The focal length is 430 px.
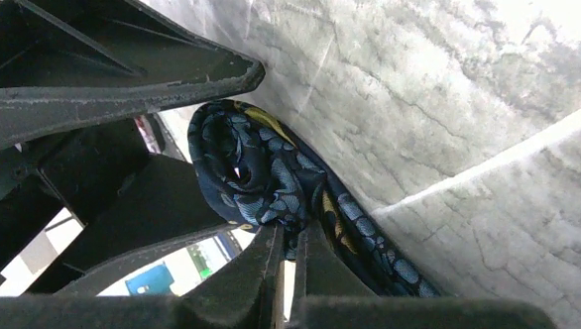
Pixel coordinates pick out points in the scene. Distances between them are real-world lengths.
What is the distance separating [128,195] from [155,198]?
0.015 meters

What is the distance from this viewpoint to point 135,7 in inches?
5.94

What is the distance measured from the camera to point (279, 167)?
0.144 metres

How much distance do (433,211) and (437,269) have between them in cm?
1.9

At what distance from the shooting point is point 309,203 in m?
0.137

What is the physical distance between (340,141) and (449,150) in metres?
0.044

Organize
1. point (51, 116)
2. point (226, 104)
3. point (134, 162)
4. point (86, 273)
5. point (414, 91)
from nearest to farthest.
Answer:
point (414, 91) → point (51, 116) → point (226, 104) → point (86, 273) → point (134, 162)

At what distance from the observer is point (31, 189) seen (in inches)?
7.53

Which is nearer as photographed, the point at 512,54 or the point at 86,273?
the point at 512,54

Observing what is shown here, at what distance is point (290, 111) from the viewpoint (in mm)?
146

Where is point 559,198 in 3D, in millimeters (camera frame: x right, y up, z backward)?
(43, -5, -65)

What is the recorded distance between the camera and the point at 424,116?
0.086 m

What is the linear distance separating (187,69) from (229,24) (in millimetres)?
32

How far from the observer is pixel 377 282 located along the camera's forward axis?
0.402 feet

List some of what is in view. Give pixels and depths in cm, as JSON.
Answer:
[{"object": "small roll", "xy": [249, 163], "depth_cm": 14.7}]

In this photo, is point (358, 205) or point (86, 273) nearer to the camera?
point (358, 205)

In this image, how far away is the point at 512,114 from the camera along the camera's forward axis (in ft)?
0.218

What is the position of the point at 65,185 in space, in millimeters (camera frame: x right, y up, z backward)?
(-96, -9, -188)
